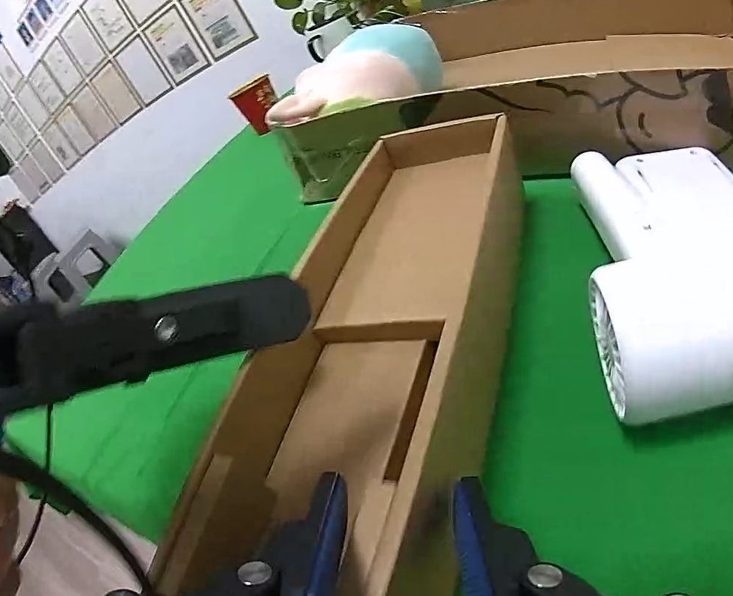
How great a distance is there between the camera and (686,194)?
167 millimetres

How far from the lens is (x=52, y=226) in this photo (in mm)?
2630

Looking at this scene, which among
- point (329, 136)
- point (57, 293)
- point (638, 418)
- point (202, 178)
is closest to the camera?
point (638, 418)

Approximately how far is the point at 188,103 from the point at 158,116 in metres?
0.199

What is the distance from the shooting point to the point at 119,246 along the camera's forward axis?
2555 millimetres

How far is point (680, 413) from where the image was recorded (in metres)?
0.108

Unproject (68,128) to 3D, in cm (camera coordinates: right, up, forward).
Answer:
(-157.5, 94.7, 191.2)

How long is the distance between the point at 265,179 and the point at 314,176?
6.47 inches

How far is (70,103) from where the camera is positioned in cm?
177.9

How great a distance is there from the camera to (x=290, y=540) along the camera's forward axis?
0.261 feet

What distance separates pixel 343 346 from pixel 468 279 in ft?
0.189

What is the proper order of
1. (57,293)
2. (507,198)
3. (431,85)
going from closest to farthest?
(507,198)
(431,85)
(57,293)

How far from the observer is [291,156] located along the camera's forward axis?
12.68 inches

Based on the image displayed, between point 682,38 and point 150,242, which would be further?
point 150,242

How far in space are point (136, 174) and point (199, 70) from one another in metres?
0.765

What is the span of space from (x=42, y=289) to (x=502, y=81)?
115.42 inches

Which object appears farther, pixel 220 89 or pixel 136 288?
pixel 220 89

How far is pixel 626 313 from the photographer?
0.110m

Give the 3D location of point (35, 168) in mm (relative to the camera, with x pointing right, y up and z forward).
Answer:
(-2080, 892, 2219)

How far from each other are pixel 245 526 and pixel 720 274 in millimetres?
165

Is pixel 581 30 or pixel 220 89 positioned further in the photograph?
pixel 220 89

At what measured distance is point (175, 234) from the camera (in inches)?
19.26

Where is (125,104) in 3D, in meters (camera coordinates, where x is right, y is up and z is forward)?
(-1.098, 0.911, 1.727)
